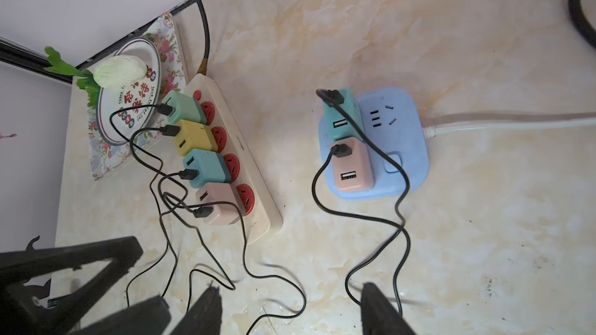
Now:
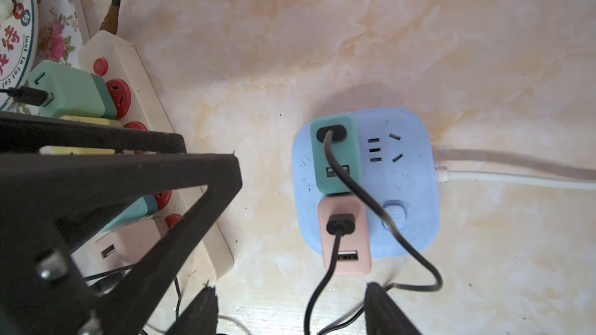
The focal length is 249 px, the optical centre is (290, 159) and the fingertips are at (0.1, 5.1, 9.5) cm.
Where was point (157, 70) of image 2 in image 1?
[230, 95]
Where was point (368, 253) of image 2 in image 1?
[362, 173]
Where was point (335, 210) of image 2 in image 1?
[336, 144]
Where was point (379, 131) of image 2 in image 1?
[378, 105]
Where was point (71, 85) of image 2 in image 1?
[184, 103]
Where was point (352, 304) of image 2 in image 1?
[373, 246]
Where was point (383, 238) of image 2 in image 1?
[387, 181]
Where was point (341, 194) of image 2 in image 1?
[344, 137]
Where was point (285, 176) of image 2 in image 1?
[317, 154]
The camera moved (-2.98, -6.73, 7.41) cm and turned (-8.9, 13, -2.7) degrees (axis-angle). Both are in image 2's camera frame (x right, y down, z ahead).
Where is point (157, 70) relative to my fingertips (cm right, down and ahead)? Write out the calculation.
Same point in image 1: (230, 95)
Lens distortion: small
Without the rotation = (230, 95) rotated by (8.9, -13, 2.7) degrees = (164, 39)
Shift in y = 39 - 70 = -31 px
Pixels from centre = 39 - 159 = -120 px
Depth = (focal length * move down - pixels from centre * move ahead) / shift = (249 * (-6.73) - (-120) * 7.41) / (-31) = (-1675.77 - (-889.2)) / (-31) = -786.57 / (-31) = 25.4 cm
Right of the camera ~ -13.5 cm
Down from the camera ~ -8.4 cm
From the fingertips = (right, down, depth) - fingertips = (-13.5, -8.4, 25.4) - (0.1, 5.1, 9.5) = (-13.6, -13.5, 15.9) cm
Between the fingers? no
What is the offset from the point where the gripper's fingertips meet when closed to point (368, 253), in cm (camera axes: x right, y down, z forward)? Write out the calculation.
Same point in image 1: (362, 173)
Lens distortion: small
Without the rotation = (362, 173) rotated by (8.9, -13, 2.7) degrees = (304, 136)
Shift in y = 136 - 253 = -117 px
Pixels from centre = 136 - 159 = -23 px
Depth = (focal length * move down - pixels from centre * move ahead) / shift = (249 * (-6.73) - (-23) * 7.41) / (-117) = (-1675.77 - (-170.43)) / (-117) = -1505.34 / (-117) = 12.9 cm
Right of the camera ~ 4.0 cm
Down from the camera ~ 4.6 cm
From the fingertips = (right, down, depth) - fingertips = (4.0, 4.6, 12.9) - (0.1, 5.1, 9.5) = (3.9, -0.5, 3.4) cm
Between the fingers? no
